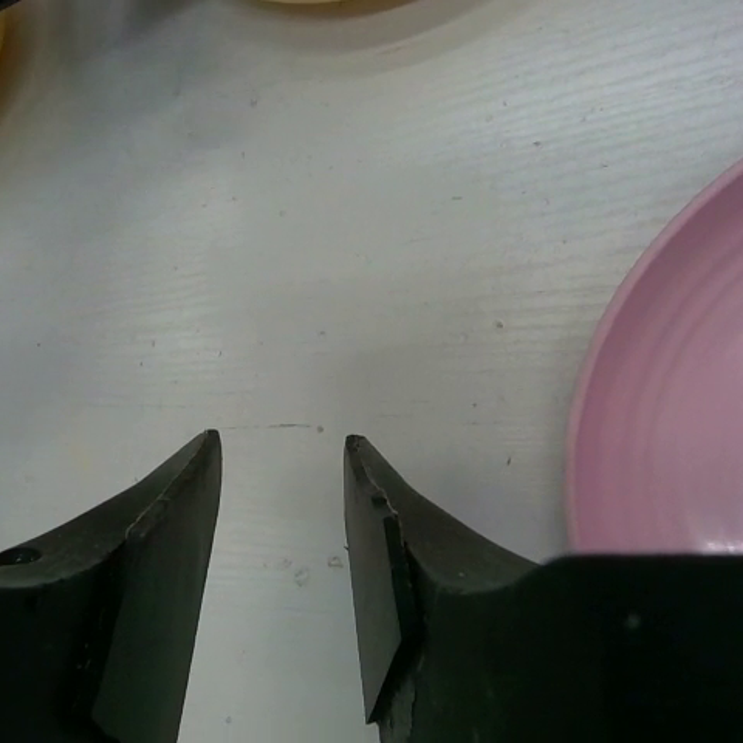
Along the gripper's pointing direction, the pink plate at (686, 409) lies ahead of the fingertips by 0.6 inches.
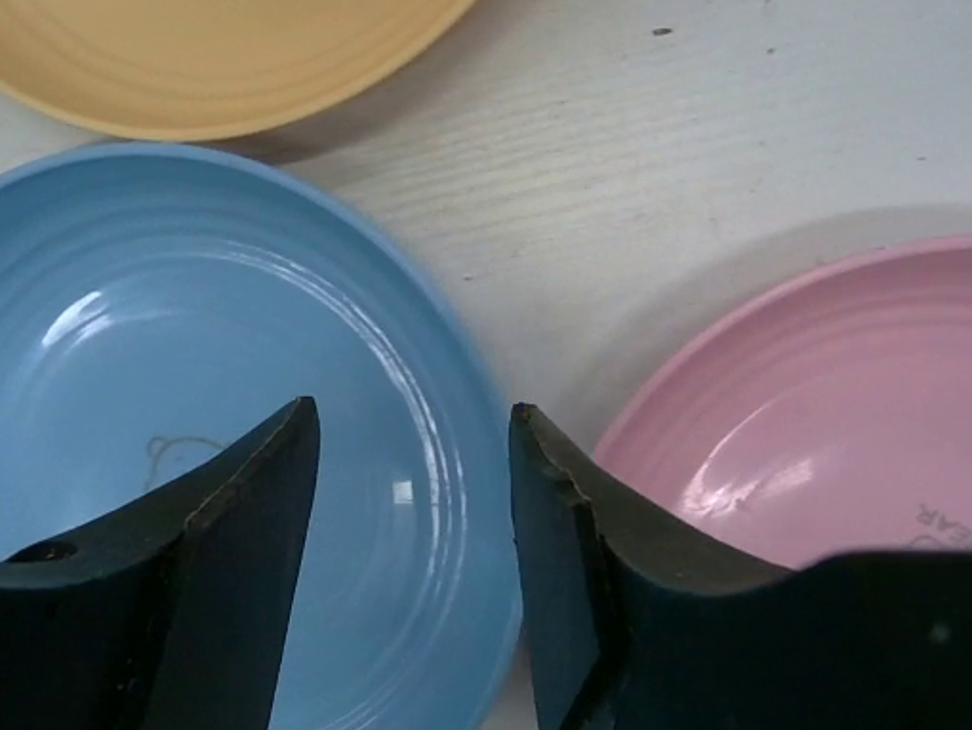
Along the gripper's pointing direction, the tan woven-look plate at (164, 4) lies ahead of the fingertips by 4.7 inches.
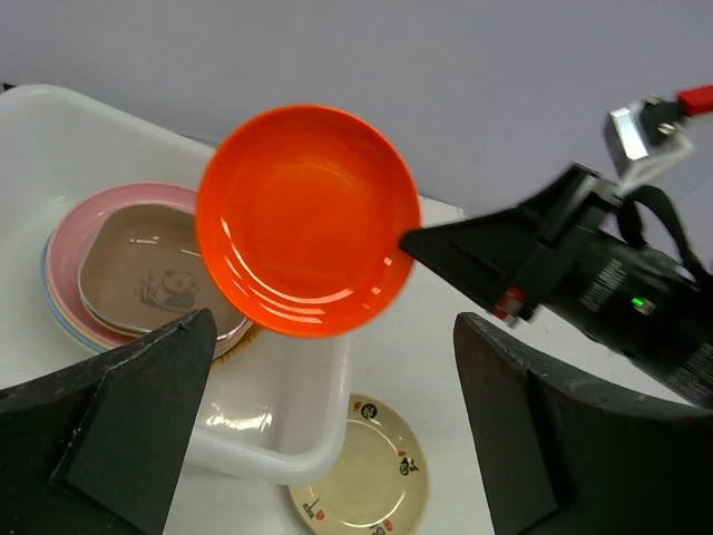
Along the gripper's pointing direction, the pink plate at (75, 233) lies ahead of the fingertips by 7.6 inches.
